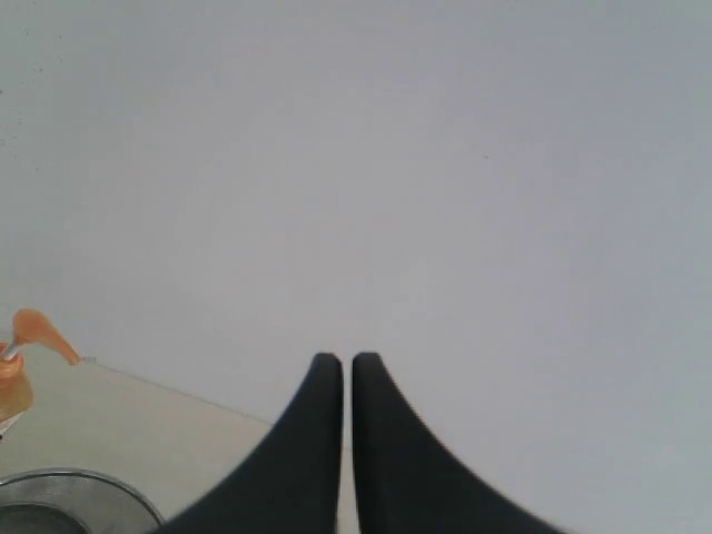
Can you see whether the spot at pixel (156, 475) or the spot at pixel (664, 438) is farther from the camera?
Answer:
the spot at pixel (664, 438)
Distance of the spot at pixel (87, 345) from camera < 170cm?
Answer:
yes
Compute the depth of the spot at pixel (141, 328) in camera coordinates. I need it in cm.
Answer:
approx. 79.4cm
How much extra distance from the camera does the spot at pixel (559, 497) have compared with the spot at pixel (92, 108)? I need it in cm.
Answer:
approx. 18.2cm
